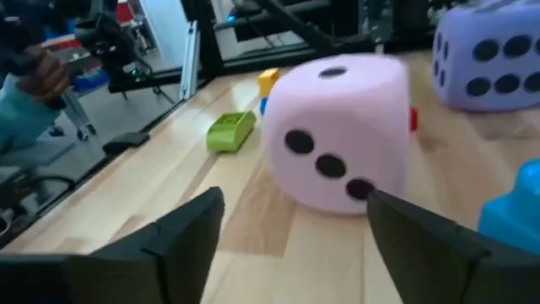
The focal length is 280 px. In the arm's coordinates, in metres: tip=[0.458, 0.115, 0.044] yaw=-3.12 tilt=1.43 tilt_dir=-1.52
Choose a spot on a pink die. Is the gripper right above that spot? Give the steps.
Pink die: pixel (336, 127)
Going straight down, the gripper lands at: (317, 289)
Offset right in the picture ≈ 0.025 m
Offset up in the picture ≈ 0.041 m
Picture right, in the arm's axes = (cos(yaw), sin(yaw)) = (cos(-3.12), sin(-3.12)) = (-1.000, -0.022)
Picture up, in the arm's axes = (-sin(yaw), cos(yaw)) = (0.022, -1.000)
Move = offset right × picture right + offset up × picture up = 0.025 × (-1.000, -0.022) + 0.041 × (0.022, -1.000) = (-0.024, -0.042) m
Target = tip + move = (0.458, 0.115) + (-0.024, -0.042) = (0.434, 0.073) m
Distance to move = √((-0.024)² + (-0.042)²) = 0.048 m
Lined up (within 0.02 m)? 0.048 ≥ 0.02, so no
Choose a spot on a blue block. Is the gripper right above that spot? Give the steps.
Blue block: pixel (509, 224)
Going straight down, the gripper lands at: (317, 289)
Offset right in the picture ≈ 0.078 m
Offset up in the picture ≈ -0.008 m (as if seen from straight overhead; perspective puts the point's pixel above the landing spot)
Picture right, in the arm's axes = (cos(yaw), sin(yaw)) = (cos(-3.12), sin(-3.12)) = (-1.000, -0.022)
Picture up, in the arm's axes = (-sin(yaw), cos(yaw)) = (0.022, -1.000)
Move = offset right × picture right + offset up × picture up = 0.078 × (-1.000, -0.022) + (-0.008) × (0.022, -1.000) = (-0.078, 0.006) m
Target = tip + move = (0.458, 0.115) + (-0.078, 0.006) = (0.380, 0.121) m
Distance to move = √((-0.078)² + 0.006²) = 0.078 m
Lined up (within 0.02 m)? 0.078 ≥ 0.02, so no
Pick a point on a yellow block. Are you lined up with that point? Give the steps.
Yellow block: pixel (267, 78)
Going straight down, the gripper lands at: (317, 289)
Offset right in the picture ≈ -0.021 m
Offset up in the picture ≈ 0.283 m
Picture right, in the arm's axes = (cos(yaw), sin(yaw)) = (cos(-3.12), sin(-3.12)) = (-1.000, -0.022)
Picture up, in the arm's axes = (-sin(yaw), cos(yaw)) = (0.022, -1.000)
Move = offset right × picture right + offset up × picture up = -0.021 × (-1.000, -0.022) + 0.283 × (0.022, -1.000) = (0.027, -0.283) m
Target = tip + move = (0.458, 0.115) + (0.027, -0.283) = (0.485, -0.168) m
Distance to move = √(0.027² + (-0.283)²) = 0.284 m
Lined up (within 0.02 m)? 0.284 ≥ 0.02, so no
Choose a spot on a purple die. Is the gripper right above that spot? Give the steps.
Purple die: pixel (486, 43)
Going straight down, the gripper lands at: (317, 289)
Offset right in the picture ≈ 0.159 m
Offset up in the picture ≈ 0.137 m
Picture right, in the arm's axes = (cos(yaw), sin(yaw)) = (cos(-3.12), sin(-3.12)) = (-1.000, -0.022)
Picture up, in the arm's axes = (-sin(yaw), cos(yaw)) = (0.022, -1.000)
Move = offset right × picture right + offset up × picture up = 0.159 × (-1.000, -0.022) + 0.137 × (0.022, -1.000) = (-0.156, -0.140) m
Target = tip + move = (0.458, 0.115) + (-0.156, -0.140) = (0.302, -0.025) m
Distance to move = √((-0.156)² + (-0.140)²) = 0.210 m
Lined up (within 0.02 m)? 0.210 ≥ 0.02, so no
